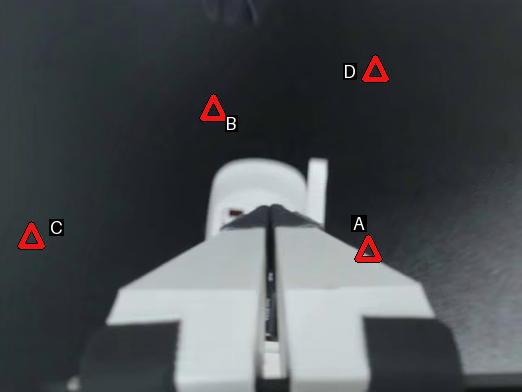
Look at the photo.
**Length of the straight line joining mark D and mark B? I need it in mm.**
Approx. 95mm

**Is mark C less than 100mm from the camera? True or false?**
False

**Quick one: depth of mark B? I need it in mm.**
Approx. 288mm

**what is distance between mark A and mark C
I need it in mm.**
Approx. 174mm

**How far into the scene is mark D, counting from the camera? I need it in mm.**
Approx. 298mm

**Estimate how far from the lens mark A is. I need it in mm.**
Approx. 270mm

